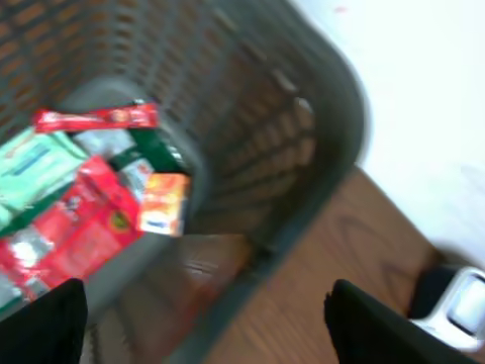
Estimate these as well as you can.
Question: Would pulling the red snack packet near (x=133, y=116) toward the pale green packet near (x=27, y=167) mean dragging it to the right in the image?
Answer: no

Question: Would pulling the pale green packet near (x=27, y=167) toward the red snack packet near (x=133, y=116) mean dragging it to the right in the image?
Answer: yes

